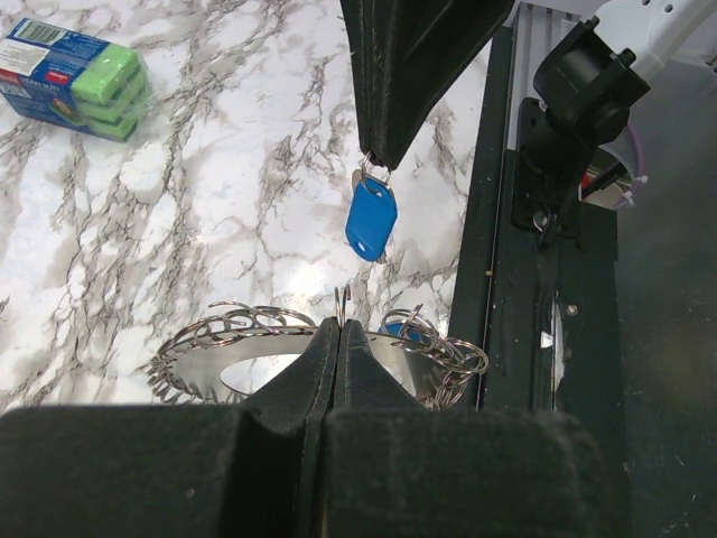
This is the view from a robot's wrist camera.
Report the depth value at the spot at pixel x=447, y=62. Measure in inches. Estimated at 6.5 inches.
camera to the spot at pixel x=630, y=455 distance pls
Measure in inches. Maybe 14.1 inches.
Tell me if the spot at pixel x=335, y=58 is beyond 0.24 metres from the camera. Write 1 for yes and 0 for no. 1
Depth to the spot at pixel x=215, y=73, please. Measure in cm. About 52.5 centimetres from the camera.
